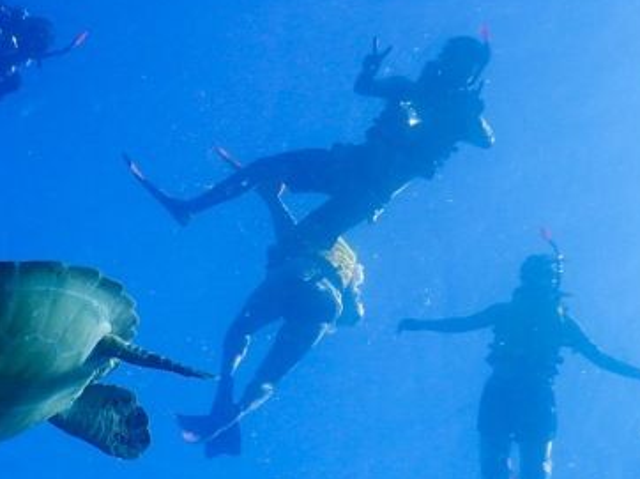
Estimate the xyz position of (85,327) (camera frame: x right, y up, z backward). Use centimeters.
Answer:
(-137, -52, -404)

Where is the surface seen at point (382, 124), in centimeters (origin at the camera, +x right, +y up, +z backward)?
(93, 181, -1233)

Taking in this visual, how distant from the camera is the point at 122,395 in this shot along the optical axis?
5.04 m

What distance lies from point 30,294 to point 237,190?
30.7 ft

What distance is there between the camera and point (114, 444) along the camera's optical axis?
201 inches

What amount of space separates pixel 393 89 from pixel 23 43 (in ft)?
22.1

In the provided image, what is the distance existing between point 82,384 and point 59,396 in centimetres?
17

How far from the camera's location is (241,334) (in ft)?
40.8

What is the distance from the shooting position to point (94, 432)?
201 inches

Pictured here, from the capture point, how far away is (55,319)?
147 inches

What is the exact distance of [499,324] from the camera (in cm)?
1326

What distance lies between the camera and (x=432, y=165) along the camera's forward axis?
12365 mm

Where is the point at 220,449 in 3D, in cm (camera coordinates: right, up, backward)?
(-167, -354, -1177)

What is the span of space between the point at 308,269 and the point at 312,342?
4.14 feet

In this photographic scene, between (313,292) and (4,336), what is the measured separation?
8486 mm

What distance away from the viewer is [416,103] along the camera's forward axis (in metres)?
12.4

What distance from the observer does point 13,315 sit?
3.54 metres
